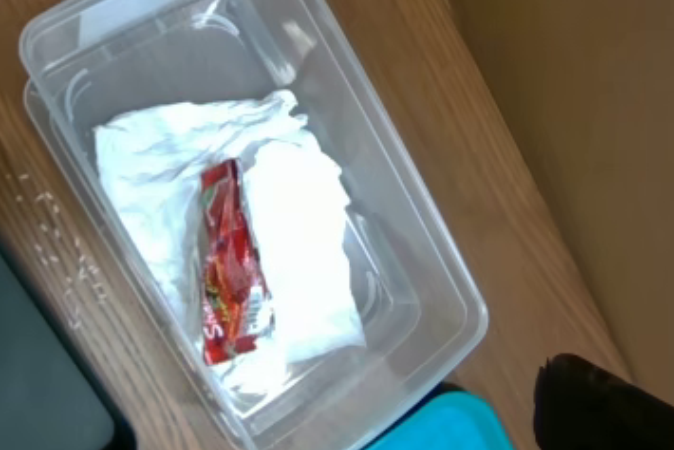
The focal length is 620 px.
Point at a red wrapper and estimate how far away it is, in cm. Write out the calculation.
Pixel: (236, 300)
Opposite edges: (232, 160), (238, 353)
Size in the image = √((238 − 232)² + (353 − 160)²) = 193 px
True size ≈ 13.2 cm
Distance from the camera = focal length × true size ÷ size in the image = 620 × 13.2 ÷ 193 = 42.4 cm
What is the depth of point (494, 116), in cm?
56.6
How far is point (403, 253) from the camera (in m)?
0.483
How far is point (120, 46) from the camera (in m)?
0.450
